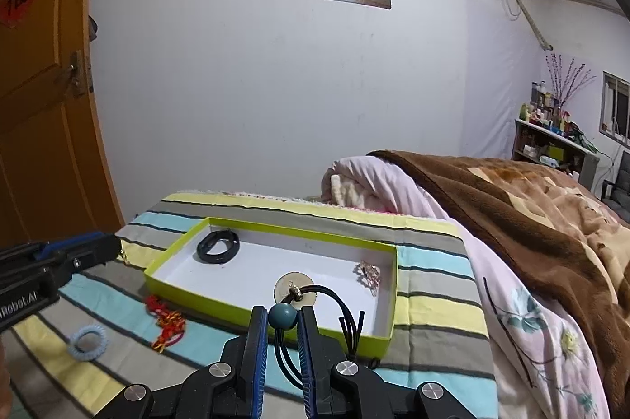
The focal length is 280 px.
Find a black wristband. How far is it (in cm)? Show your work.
Location: (220, 235)
Edge pixels: (197, 246), (239, 246)
Apparent size = 239 - 197 = 42 px
True size ≈ 6.0 cm
Depth = focal length · true size / apparent size = 280 · 6.0 / 42 = 40.0 cm
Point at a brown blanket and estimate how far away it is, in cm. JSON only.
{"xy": [476, 192], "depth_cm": 53.6}
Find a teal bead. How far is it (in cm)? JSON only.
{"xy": [282, 316], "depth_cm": 11.7}
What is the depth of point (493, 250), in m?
0.43
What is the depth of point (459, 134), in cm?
144.0
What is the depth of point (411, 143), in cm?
143.0
